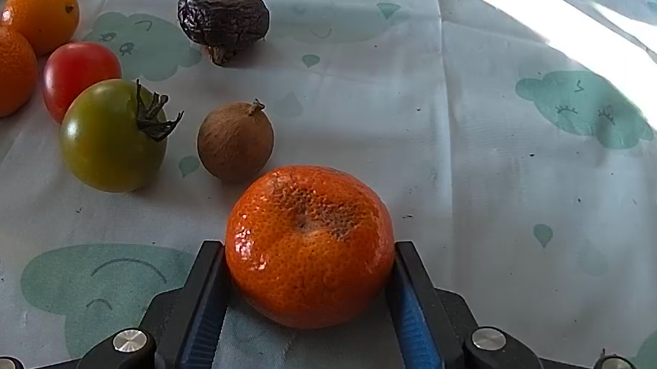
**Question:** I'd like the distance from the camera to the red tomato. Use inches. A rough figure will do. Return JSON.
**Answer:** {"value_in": 6}

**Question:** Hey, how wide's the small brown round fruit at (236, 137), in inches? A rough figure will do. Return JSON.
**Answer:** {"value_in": 1}

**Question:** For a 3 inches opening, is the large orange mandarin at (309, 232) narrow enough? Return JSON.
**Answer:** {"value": true}

